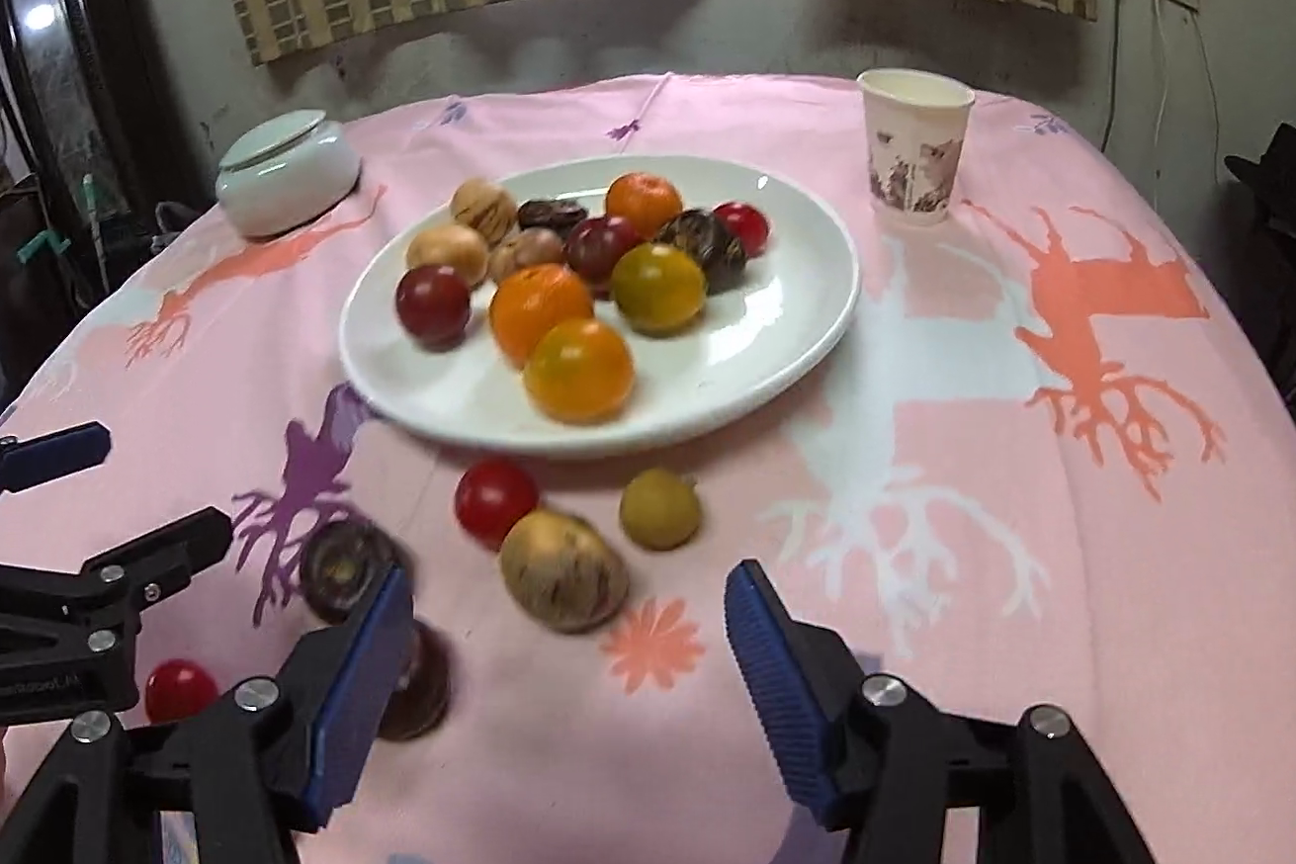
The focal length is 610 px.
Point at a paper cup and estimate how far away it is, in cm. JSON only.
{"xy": [913, 146], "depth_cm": 27.6}
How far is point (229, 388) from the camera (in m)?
0.324
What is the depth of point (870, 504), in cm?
19.7
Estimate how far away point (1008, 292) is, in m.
0.250
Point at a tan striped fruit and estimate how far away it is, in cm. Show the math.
Pixel: (565, 571)
Endpoints: (514, 525), (608, 619)
Size in the image = sqrt((608 - 514)**2 + (619 - 525)**2) = 133 px
True size ~ 4.1 cm
Distance from the camera = focal length * true size / size in the image = 610 * 4.1 / 133 = 18.8 cm
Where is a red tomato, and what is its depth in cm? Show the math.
Pixel: (493, 502)
Endpoints: (463, 529), (521, 468)
Size in the image = sqrt((521 - 463)**2 + (529 - 468)**2) = 84 px
True size ~ 2.9 cm
Distance from the camera = focal length * true size / size in the image = 610 * 2.9 / 84 = 21.1 cm
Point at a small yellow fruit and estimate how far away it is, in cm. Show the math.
Pixel: (659, 507)
Endpoints: (644, 472), (674, 550)
Size in the image = sqrt((674 - 644)**2 + (550 - 472)**2) = 84 px
True size ~ 2.8 cm
Distance from the camera = focal length * true size / size in the image = 610 * 2.8 / 84 = 20.3 cm
